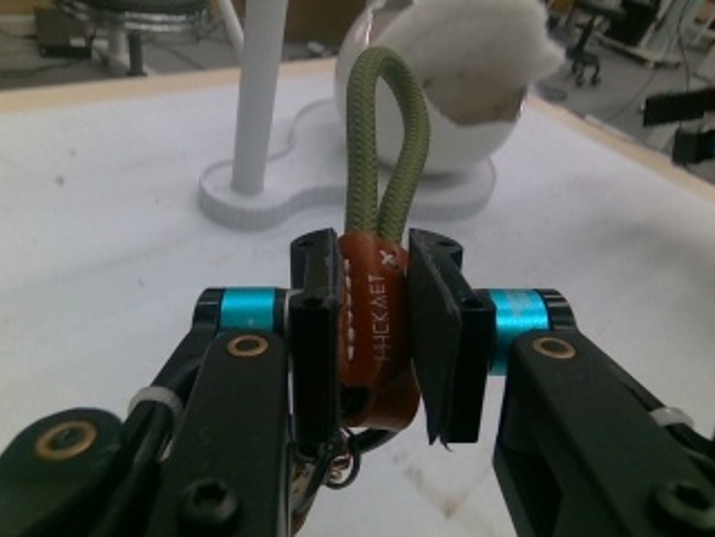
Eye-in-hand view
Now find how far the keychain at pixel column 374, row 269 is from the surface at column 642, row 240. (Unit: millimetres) Roughly 371 mm.
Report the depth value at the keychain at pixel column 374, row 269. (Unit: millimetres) Roughly 110 mm.
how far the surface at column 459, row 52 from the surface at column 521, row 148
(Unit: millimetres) Roughly 220 mm.
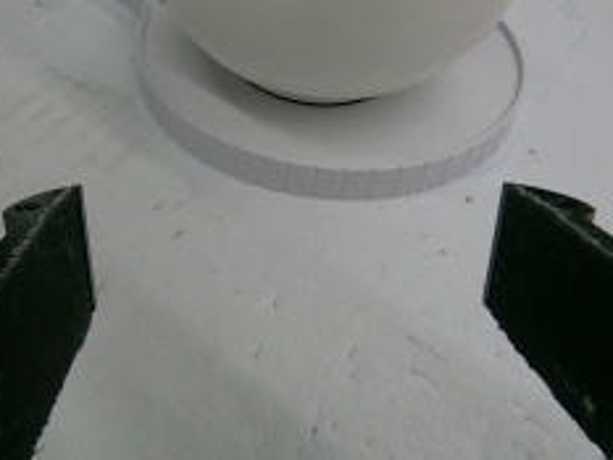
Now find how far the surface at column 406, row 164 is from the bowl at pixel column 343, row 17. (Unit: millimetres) Roughly 62 mm.
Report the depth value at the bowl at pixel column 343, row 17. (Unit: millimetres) Roughly 169 mm.
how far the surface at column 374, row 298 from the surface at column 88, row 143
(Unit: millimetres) Roughly 125 mm.
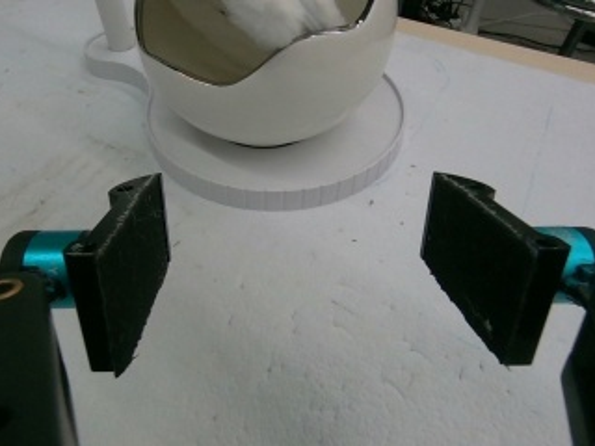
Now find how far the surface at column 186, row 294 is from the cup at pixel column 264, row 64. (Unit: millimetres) Roughly 108 mm.
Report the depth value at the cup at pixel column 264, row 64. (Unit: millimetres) Roughly 165 mm.
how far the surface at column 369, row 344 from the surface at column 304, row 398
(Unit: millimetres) Roughly 36 mm.
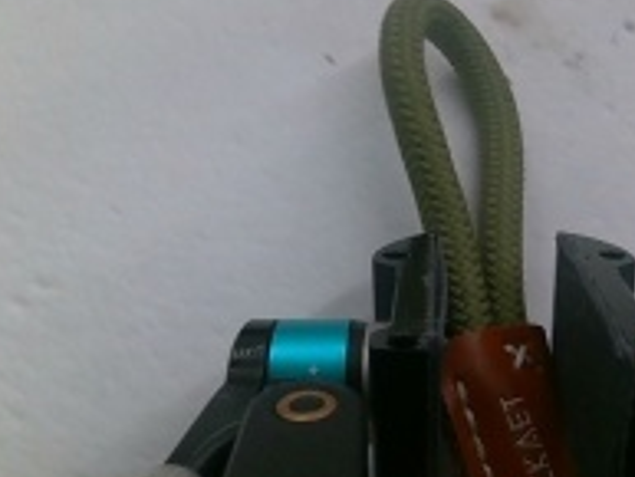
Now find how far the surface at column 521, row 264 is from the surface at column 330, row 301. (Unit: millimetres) Roughly 33 mm.
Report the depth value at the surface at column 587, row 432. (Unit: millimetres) Roughly 79 mm.
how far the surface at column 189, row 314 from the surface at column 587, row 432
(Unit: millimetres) Roughly 65 mm.
